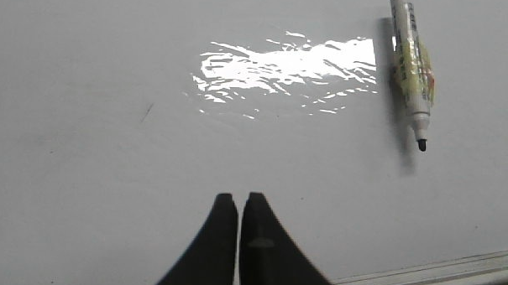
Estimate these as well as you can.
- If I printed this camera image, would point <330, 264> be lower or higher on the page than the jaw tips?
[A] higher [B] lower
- [B]
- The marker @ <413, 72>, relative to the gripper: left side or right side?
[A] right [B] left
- [A]
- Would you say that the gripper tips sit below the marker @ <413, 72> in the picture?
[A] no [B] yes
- [B]
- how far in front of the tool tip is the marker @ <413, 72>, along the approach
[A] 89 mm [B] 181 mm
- [B]
